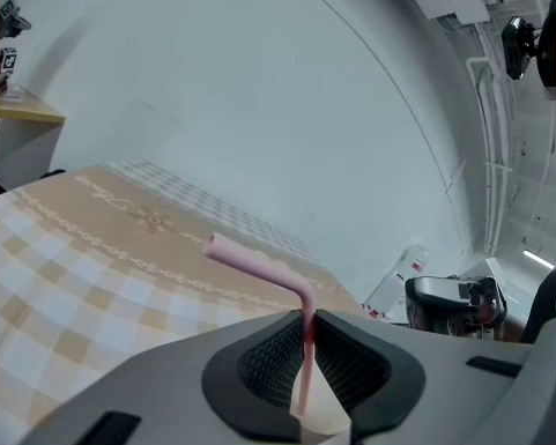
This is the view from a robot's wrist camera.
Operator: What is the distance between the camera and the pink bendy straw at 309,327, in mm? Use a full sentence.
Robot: From where the picture was taken, the pink bendy straw at 309,327 is about 94 millimetres away.
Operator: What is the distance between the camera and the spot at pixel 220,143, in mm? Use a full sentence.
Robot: From where the picture was taken, the spot at pixel 220,143 is about 705 millimetres away.
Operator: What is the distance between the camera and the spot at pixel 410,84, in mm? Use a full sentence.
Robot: From where the picture was taken, the spot at pixel 410,84 is about 801 millimetres away.
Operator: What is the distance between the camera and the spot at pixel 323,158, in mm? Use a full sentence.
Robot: From where the picture was taken, the spot at pixel 323,158 is about 872 millimetres away.
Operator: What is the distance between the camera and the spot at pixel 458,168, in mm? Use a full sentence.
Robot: From where the picture was taken, the spot at pixel 458,168 is about 1309 millimetres away.
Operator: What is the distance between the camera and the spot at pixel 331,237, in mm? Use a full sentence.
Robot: From where the picture was taken, the spot at pixel 331,237 is about 1102 millimetres away.
